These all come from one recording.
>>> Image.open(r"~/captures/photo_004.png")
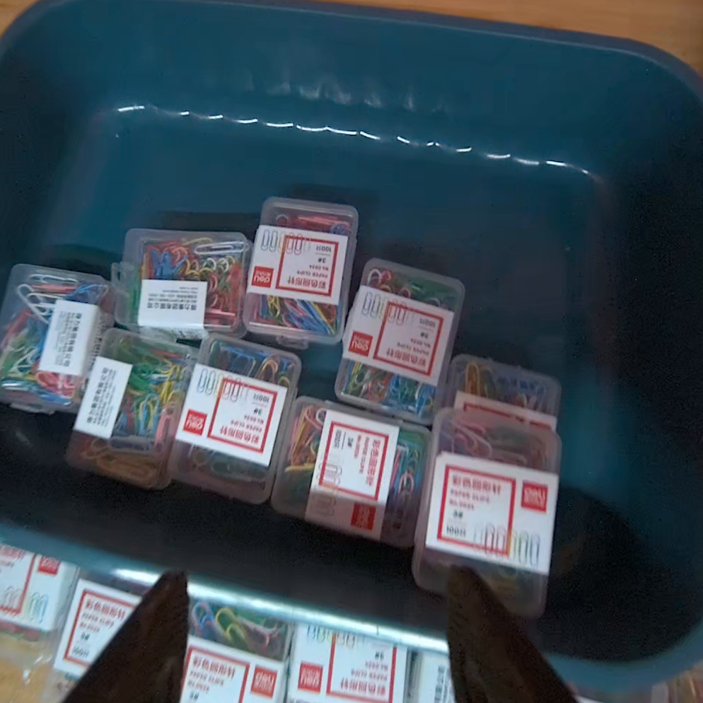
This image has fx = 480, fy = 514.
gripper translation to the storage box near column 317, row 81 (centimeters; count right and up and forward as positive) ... -0.4, 8.3, 23.0
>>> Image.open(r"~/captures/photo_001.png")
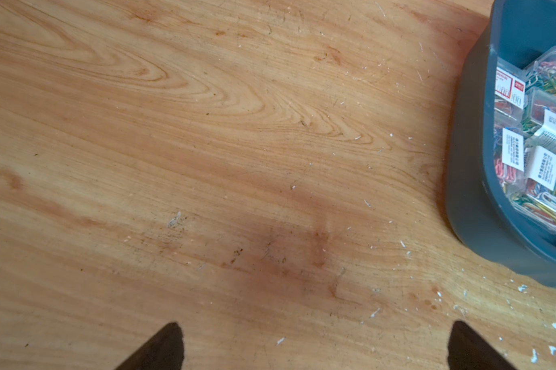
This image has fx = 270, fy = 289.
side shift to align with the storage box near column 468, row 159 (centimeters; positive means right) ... 10.5
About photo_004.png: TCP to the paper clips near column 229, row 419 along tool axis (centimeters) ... 12.4
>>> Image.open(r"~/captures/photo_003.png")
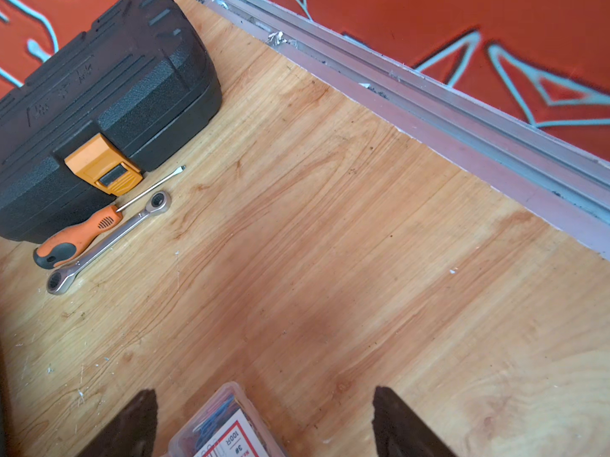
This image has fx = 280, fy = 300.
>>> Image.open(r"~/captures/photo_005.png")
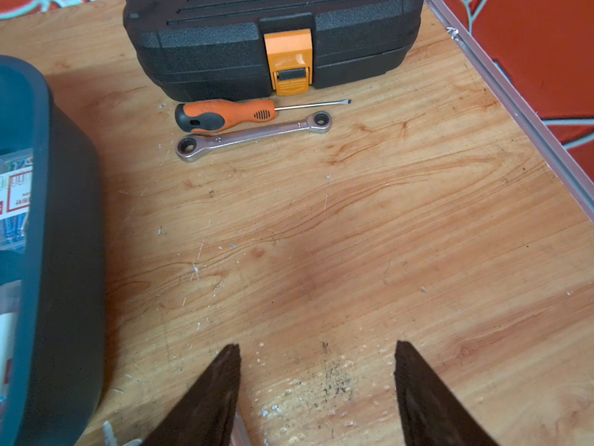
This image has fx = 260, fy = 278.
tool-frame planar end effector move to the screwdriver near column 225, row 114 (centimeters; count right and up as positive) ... -8.3, 5.7
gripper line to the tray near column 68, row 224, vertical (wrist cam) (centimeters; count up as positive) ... 1.4
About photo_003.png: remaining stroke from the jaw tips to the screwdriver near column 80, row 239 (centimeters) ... 16.7
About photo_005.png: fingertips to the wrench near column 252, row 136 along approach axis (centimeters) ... 17.3
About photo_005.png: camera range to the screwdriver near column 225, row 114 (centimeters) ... 22.3
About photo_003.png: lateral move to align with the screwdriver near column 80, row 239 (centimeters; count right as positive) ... -17.0
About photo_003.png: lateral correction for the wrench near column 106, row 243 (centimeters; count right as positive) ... -14.9
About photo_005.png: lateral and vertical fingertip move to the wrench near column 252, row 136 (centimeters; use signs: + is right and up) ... -6.2, 3.9
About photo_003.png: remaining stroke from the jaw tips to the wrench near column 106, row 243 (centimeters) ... 16.9
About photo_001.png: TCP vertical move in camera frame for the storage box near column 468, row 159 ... up
